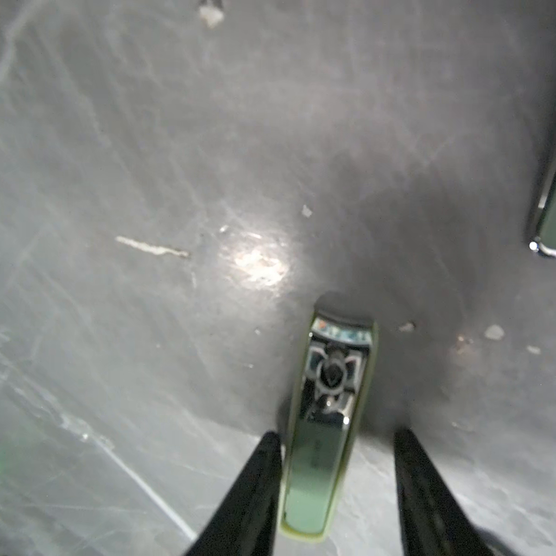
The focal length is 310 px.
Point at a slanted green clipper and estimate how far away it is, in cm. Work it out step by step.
Position in the image: (341, 350)
Edge pixels: (290, 410), (358, 426)
Size in the image = √((358 - 290)² + (426 - 410)²) = 70 px
Physical size ≈ 1.9 cm
Depth = focal length · physical size / size in the image = 310 · 1.9 / 70 = 8.4 cm
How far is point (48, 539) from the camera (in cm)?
13.1
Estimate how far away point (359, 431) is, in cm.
9.3
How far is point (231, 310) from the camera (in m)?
0.083
